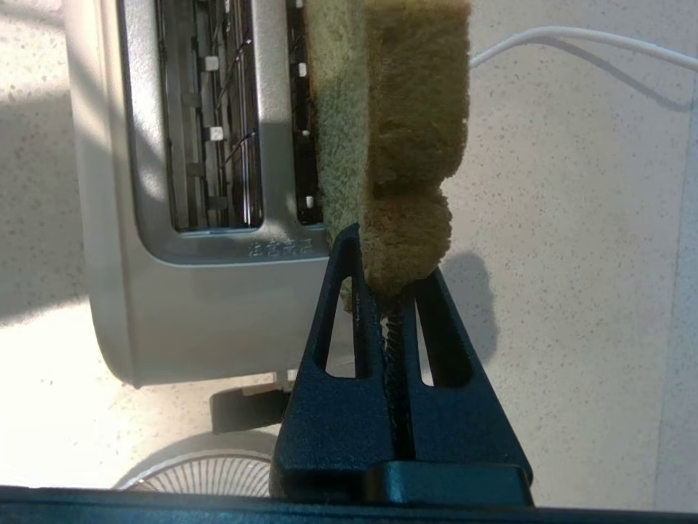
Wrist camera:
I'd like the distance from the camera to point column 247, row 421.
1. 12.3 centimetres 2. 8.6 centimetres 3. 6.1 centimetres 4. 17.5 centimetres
4
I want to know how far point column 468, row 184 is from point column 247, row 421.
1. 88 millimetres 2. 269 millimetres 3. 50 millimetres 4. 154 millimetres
2
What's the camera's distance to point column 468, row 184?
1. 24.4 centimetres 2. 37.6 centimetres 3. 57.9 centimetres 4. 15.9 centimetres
2
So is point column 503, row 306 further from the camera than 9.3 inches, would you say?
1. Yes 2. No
1
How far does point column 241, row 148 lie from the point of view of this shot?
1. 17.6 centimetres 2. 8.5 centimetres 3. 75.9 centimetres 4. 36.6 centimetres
1
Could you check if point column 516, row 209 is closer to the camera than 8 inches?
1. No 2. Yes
1
